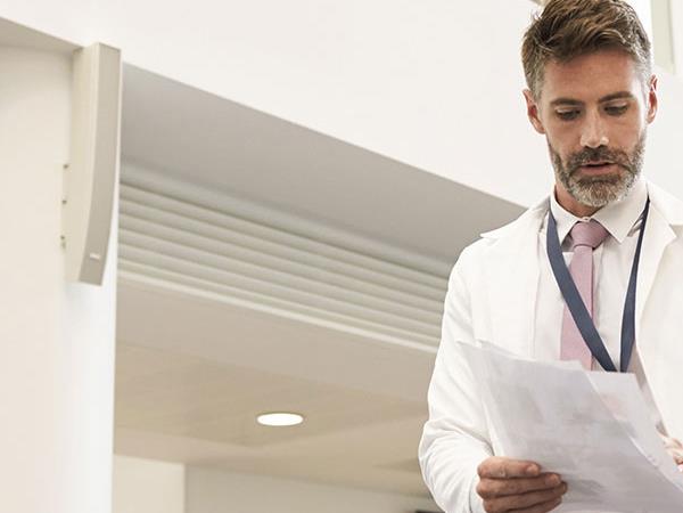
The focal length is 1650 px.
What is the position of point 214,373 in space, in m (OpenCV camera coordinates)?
(-0.49, 0.45, 6.54)

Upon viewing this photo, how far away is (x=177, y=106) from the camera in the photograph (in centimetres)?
387

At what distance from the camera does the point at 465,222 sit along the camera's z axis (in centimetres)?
474

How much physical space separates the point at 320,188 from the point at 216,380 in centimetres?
241

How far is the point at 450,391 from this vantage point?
220 centimetres

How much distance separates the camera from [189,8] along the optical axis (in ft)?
12.4

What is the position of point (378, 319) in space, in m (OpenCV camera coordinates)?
(0.11, 0.18, 4.83)

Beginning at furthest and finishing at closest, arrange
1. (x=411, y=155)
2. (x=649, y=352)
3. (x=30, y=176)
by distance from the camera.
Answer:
1. (x=411, y=155)
2. (x=30, y=176)
3. (x=649, y=352)

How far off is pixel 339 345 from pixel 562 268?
2.81 meters

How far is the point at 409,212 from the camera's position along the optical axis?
4.65 meters

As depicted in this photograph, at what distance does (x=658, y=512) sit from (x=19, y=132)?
2073mm

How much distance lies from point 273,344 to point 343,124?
3.51 feet

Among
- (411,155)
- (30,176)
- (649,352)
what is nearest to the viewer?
(649,352)

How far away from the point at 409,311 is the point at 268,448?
11.7 ft

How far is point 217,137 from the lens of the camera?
13.3ft

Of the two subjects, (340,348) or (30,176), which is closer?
(30,176)

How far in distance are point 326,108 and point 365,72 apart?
0.56 feet

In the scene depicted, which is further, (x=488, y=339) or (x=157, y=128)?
(x=157, y=128)

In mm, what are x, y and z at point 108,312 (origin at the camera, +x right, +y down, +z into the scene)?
(-499, 122, 3663)

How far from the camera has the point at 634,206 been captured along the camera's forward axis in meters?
2.19

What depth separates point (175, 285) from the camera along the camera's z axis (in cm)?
422

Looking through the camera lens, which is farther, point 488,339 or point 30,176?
point 30,176

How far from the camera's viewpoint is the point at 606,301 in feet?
7.02
